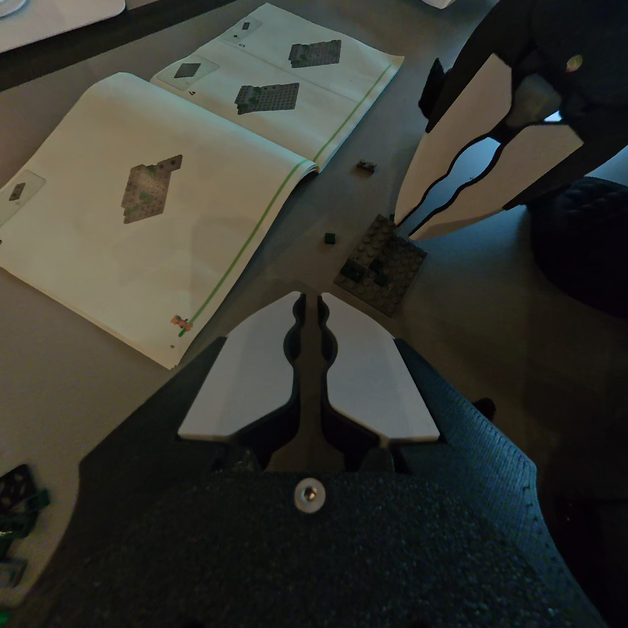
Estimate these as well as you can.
the point at x=127, y=374 depth value = 15.6 centimeters
closest to lens, the small grey plate at x=367, y=165 or the open instruction booklet at x=190, y=203 = the open instruction booklet
distance camera to the grey studded baseplate at x=384, y=268 = 19.7 centimeters
range to the loose dark green tile at x=329, y=238 = 20.0 centimeters
closer: the point at x=140, y=326 or the point at x=217, y=47 = the point at x=140, y=326
the point at x=466, y=140 or the point at x=449, y=351 farther away = the point at x=449, y=351
